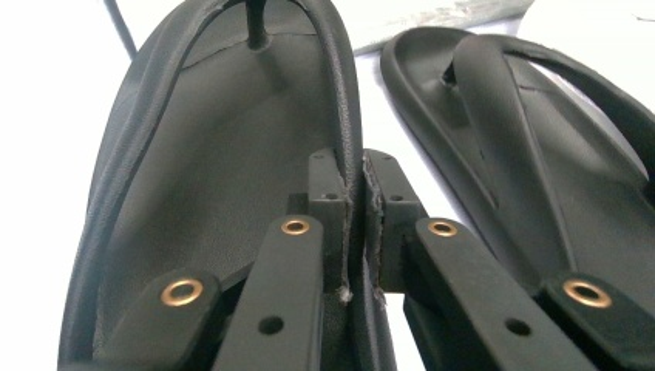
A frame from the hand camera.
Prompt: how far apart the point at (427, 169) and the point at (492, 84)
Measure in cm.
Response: 6.3

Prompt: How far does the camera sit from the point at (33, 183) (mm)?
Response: 181

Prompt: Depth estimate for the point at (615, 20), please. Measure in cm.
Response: 21.4

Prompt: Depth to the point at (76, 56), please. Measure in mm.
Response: 239

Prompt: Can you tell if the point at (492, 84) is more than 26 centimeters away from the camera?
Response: no

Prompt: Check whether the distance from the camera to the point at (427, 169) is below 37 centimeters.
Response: yes

